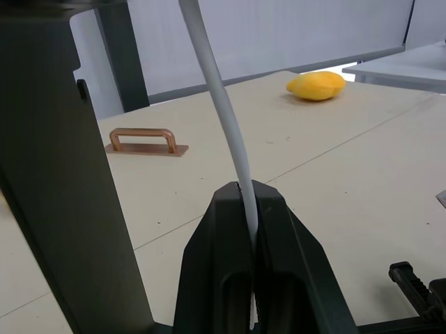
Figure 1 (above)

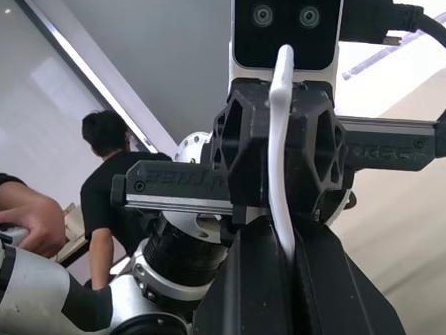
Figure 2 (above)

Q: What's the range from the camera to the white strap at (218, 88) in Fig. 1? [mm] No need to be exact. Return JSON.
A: {"estimate_mm": 58}
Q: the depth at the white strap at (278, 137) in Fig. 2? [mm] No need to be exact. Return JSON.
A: {"estimate_mm": 76}
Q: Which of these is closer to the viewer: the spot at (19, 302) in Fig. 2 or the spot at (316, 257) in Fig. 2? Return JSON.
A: {"estimate": "spot at (316, 257) in Fig. 2"}
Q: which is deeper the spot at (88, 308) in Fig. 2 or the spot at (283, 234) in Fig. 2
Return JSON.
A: {"estimate": "spot at (88, 308) in Fig. 2"}
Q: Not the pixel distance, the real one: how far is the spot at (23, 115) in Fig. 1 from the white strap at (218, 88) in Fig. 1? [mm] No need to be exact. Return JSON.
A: {"estimate_mm": 45}
